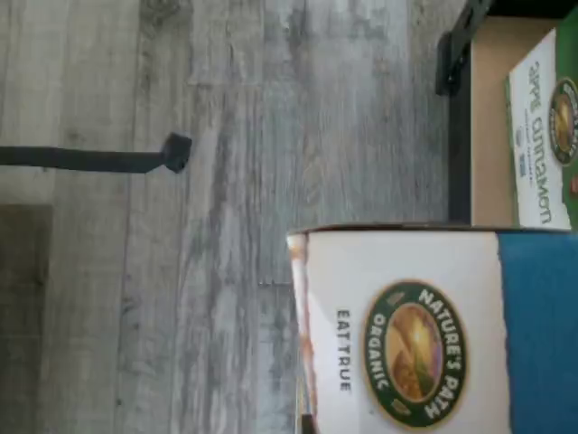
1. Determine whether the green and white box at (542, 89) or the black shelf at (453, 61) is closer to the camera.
The green and white box.
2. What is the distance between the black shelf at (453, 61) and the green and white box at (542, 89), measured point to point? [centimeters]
11.2 cm.
